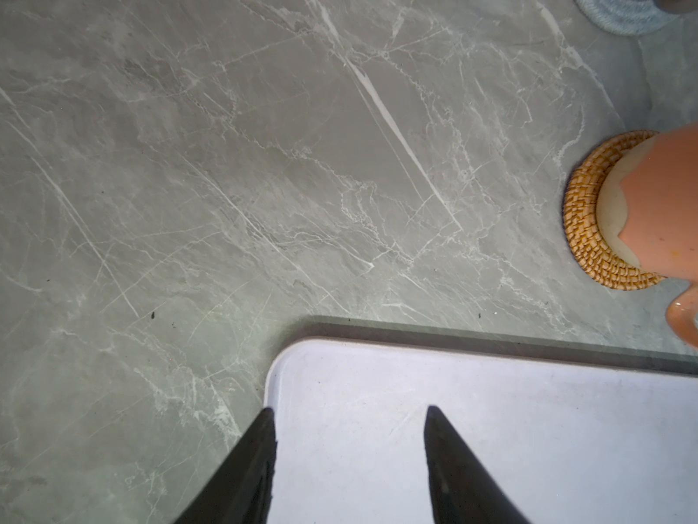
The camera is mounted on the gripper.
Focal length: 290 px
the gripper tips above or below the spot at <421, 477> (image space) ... above
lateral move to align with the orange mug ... right 0.168 m
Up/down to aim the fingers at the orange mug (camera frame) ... up
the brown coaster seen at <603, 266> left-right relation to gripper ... right
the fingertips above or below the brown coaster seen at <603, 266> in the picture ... below
